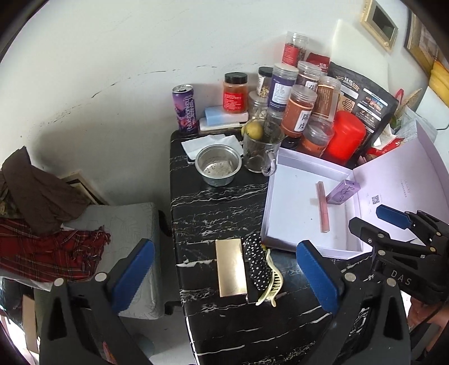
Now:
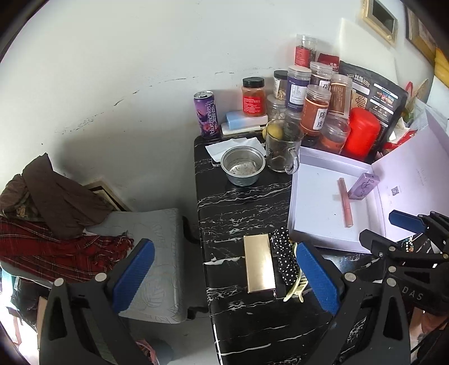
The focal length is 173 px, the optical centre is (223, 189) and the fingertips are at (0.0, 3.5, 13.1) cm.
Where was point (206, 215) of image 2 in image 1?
[179, 215]
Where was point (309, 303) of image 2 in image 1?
[281, 307]
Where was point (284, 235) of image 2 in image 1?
[257, 242]
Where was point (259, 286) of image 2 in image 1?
[231, 291]
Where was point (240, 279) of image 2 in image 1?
[212, 282]
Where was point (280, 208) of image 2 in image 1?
[255, 211]
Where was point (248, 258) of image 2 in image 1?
[219, 263]
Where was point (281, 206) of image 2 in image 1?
[255, 208]
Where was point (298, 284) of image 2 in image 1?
[270, 289]
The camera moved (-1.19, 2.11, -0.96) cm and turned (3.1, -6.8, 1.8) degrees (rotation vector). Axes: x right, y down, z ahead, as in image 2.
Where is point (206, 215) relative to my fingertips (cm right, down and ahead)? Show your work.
Same point in image 1: (179, 215)
Lens distortion: too large to triangulate
Estimated depth ≈ 36.7 cm
Right of the camera = (x − centre x) × depth / focal length = (206 − 223) × 36.7 / 173 = -3.6 cm
Down from the camera = (y − centre y) × depth / focal length = (215 − 189) × 36.7 / 173 = 5.5 cm
Offset = (right, down, depth) − fingertips = (-3.6, 5.5, 36.7) − (0.0, 3.5, 13.1) = (-3.6, 2.0, 23.6) cm
If I closed now, would that point be between the fingertips? no
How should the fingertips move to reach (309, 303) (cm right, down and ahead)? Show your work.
Same point in image 1: (281, 307)
Lens distortion: too large to triangulate
Estimated depth ≈ 23.7 cm
Right of the camera ≈ 15.6 cm
Down from the camera ≈ 20.7 cm
Offset = (right, down, depth) − fingertips = (15.6, 20.7, 23.7) − (0.0, 3.5, 13.1) = (15.6, 17.2, 10.6) cm
If I closed now, would that point be between the fingertips? no
